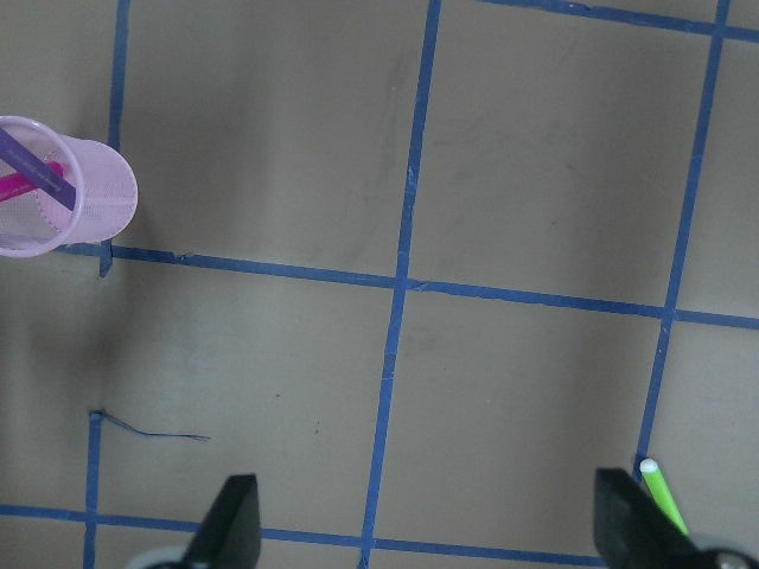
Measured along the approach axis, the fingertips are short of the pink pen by 21.5 cm.
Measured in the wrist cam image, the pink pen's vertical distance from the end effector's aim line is 10.4 cm up.
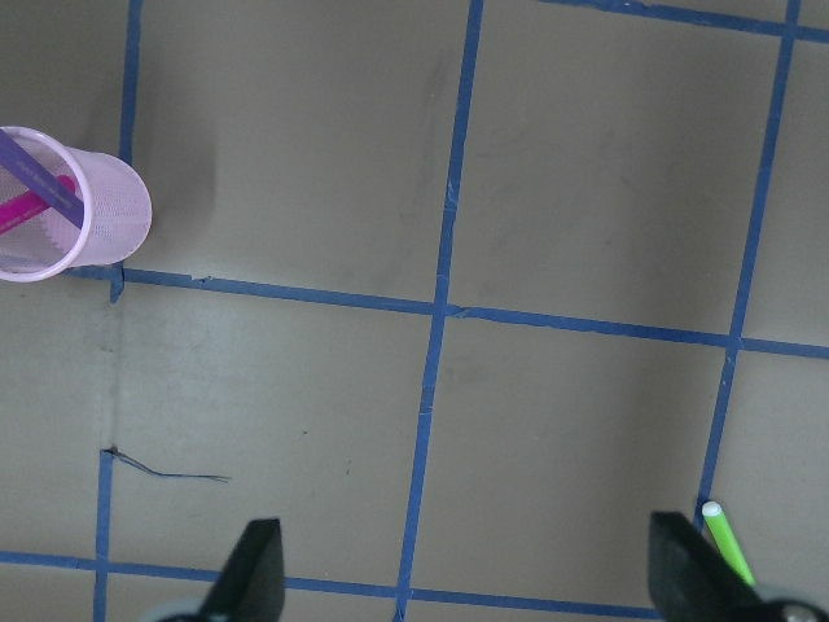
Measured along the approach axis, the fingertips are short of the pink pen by 22.1 cm.
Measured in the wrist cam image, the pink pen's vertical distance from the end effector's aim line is 10.1 cm up.
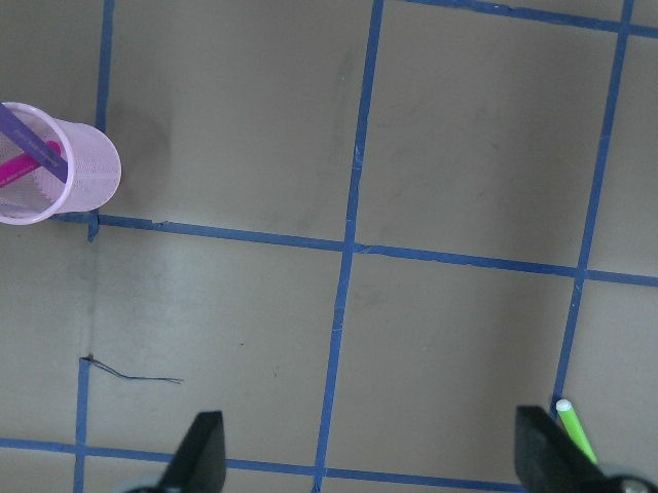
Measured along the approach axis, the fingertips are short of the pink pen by 22.6 cm.
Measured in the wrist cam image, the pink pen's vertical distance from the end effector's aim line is 10.2 cm up.
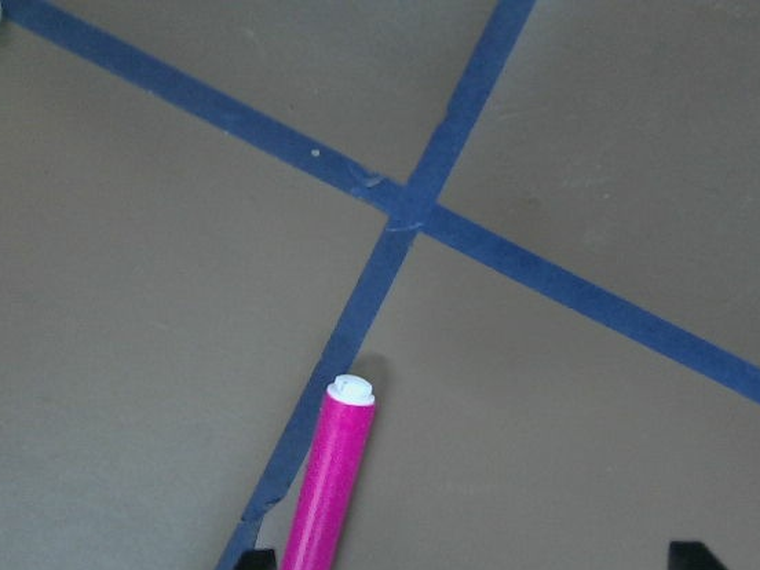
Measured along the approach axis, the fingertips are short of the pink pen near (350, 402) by 3.6 cm.
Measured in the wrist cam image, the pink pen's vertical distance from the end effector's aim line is 3.3 cm up.
